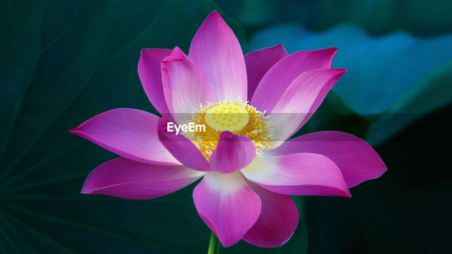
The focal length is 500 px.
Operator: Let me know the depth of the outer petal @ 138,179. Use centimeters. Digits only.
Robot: 32.4
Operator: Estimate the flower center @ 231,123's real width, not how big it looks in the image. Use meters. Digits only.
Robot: 0.060
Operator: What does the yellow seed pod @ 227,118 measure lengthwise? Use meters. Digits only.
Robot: 0.030
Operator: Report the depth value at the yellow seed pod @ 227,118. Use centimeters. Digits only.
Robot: 34.8
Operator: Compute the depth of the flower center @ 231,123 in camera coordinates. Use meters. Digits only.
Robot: 0.347
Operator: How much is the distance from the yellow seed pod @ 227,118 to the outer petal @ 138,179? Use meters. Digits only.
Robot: 0.074
